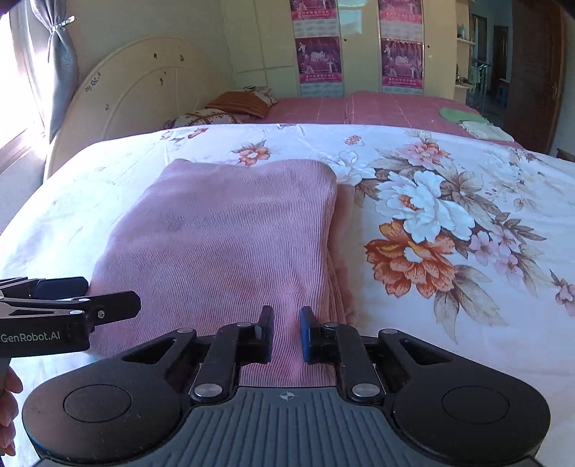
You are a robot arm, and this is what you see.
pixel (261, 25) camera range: 174.9 centimeters
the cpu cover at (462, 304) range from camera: no cpu cover in this image
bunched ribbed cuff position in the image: bunched ribbed cuff not visible
